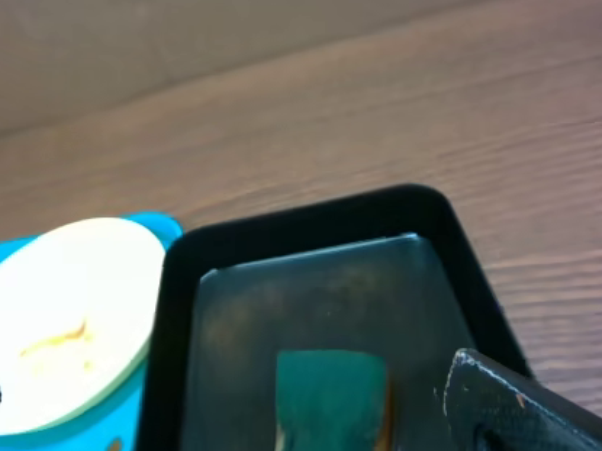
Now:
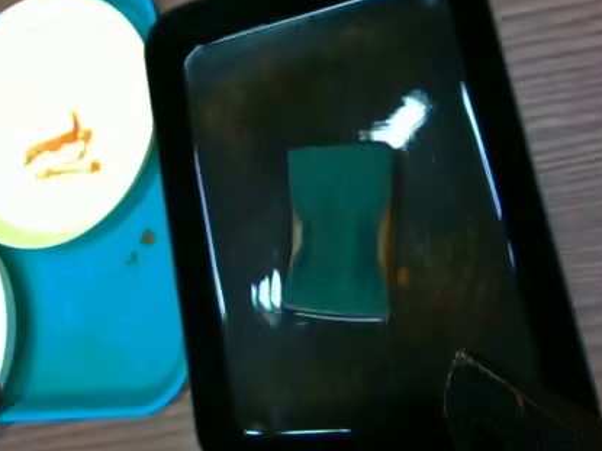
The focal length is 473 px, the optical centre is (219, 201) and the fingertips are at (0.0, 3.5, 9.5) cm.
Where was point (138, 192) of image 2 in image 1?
[118, 397]
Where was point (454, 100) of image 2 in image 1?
[451, 333]
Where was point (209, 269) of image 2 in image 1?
out of view
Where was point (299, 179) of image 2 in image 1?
[285, 381]
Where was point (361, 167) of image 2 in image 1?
[350, 372]
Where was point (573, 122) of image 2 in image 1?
[581, 366]
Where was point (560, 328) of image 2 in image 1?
out of view
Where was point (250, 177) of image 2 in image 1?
[239, 392]
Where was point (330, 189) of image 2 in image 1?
[315, 391]
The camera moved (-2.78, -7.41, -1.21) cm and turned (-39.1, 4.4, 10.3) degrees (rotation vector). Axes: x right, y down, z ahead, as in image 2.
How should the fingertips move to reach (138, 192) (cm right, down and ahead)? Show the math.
Same point in image 1: (118, 397)
Lens distortion: small
With the camera's turn undone = (118, 397) rotated by (39.1, -4.4, -10.3) degrees = (90, 80)
Parallax in y = 80 − 192 = -112 px
Pixels from centre = 80 − 201 = -121 px
Depth = (focal length × move down − pixels from centre × move ahead) ÷ parallax = (473 × (-7.41) − (-121) × (-1.21)) ÷ (-112) = (-3504.93 − 146.41) ÷ (-112) = -3651.34 ÷ (-112) = 32.6 cm
Right of the camera = (x − centre x) × depth ÷ focal length = (138 − 219) × 32.6 ÷ 473 = -5.6 cm
Down from the camera = (y − centre y) × depth ÷ focal length = (192 − 201) × 32.6 ÷ 473 = -0.6 cm
From the fingertips = (right, down, depth) − fingertips = (-5.6, -0.6, 32.6) − (0.0, 3.5, 9.5) = (-5.6, -4.1, 23.1) cm
Between the fingers? no
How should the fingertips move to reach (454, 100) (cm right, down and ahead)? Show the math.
Same point in image 1: (451, 333)
Lens distortion: small
With the camera's turn undone = (451, 333) rotated by (39.1, -4.4, -10.3) degrees = (412, -47)
Parallax in y = -47 − 100 = -147 px
Pixels from centre = -47 − 201 = -248 px
Depth = (focal length × move down − pixels from centre × move ahead) ÷ parallax = (473 × (-7.41) − (-248) × (-1.21)) ÷ (-147) = (-3504.93 − 300.08) ÷ (-147) = -3805.01 ÷ (-147) = 25.9 cm
Right of the camera = (x − centre x) × depth ÷ focal length = (454 − 219) × 25.9 ÷ 473 = 12.9 cm
Down from the camera = (y − centre y) × depth ÷ focal length = (100 − 201) × 25.9 ÷ 473 = -5.5 cm
From the fingertips = (right, down, depth) − fingertips = (12.9, -5.5, 25.9) − (0.0, 3.5, 9.5) = (12.9, -9.0, 16.4) cm
Between the fingers? no
